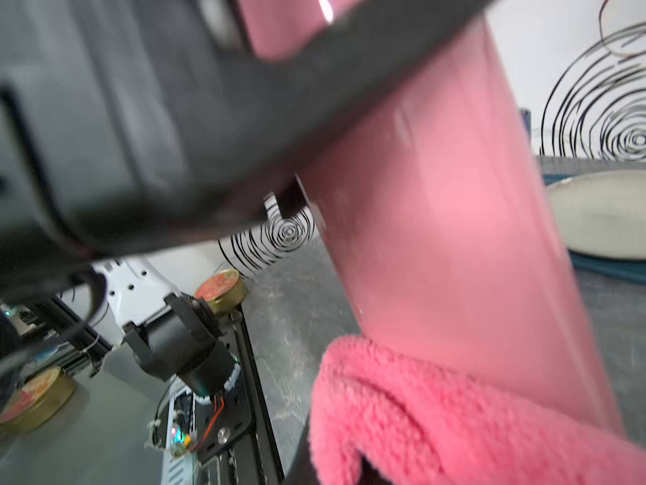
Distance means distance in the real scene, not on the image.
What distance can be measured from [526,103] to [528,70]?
0.205 feet

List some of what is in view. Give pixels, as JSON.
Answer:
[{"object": "pink steel thermos", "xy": [442, 230]}]

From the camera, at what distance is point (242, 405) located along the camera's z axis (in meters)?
0.362

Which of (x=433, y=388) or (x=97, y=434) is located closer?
(x=433, y=388)

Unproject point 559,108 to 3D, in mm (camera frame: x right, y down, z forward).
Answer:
(504, -265, 540)

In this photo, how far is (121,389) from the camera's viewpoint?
50.7 cm

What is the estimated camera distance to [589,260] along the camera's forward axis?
318 mm

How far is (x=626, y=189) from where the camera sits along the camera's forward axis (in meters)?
0.370

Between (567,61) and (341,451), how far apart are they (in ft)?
2.458

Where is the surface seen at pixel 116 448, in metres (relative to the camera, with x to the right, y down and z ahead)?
(-0.290, 0.271, 0.404)

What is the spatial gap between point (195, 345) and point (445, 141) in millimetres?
347

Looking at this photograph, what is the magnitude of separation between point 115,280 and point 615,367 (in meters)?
0.505

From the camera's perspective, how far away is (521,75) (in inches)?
22.77

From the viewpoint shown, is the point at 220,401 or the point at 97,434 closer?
the point at 220,401

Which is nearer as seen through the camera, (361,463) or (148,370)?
(361,463)

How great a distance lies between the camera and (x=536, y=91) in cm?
56.5

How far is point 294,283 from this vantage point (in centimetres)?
56.0

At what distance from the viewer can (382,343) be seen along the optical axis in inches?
2.59
